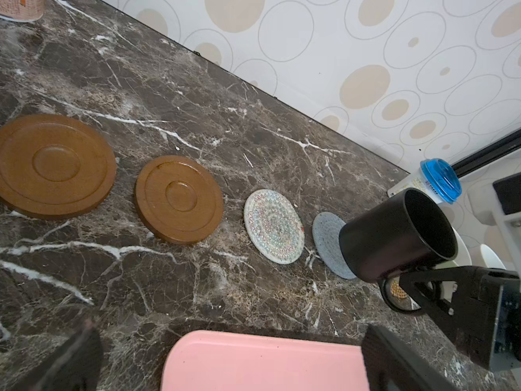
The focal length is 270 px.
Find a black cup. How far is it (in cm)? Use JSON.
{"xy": [400, 237], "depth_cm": 28.0}
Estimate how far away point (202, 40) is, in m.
0.511
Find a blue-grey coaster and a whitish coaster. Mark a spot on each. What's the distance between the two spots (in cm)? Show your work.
Blue-grey coaster: at (326, 225), depth ≈ 43.9 cm
Whitish coaster: at (271, 218), depth ≈ 38.0 cm
Offset in the image plane ≈ 10.1 cm
Depth offset = 43.9 − 38.0 = 5.9 cm
Distance = √(offset in the image plane² + depth offset²) = √(10.1² + 5.9²) = 11.7 cm
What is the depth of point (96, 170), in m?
0.278
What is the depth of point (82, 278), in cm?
23.6
